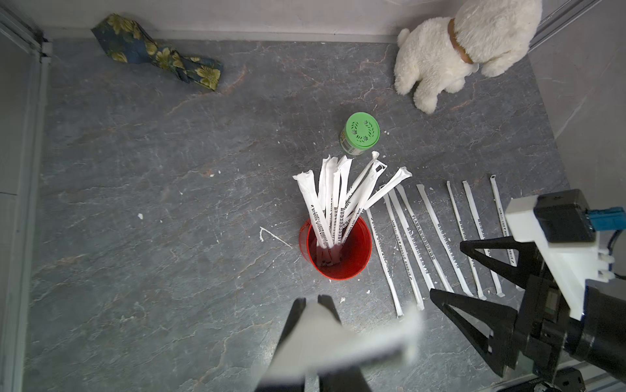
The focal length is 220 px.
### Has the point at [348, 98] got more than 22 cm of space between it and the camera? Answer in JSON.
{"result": true}

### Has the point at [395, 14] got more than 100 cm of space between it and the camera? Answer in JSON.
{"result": false}

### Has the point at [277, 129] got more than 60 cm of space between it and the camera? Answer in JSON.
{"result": false}

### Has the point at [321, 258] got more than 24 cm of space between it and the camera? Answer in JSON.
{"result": true}

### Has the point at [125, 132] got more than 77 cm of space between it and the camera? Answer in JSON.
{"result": false}

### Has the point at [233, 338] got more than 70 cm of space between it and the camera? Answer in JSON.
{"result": false}

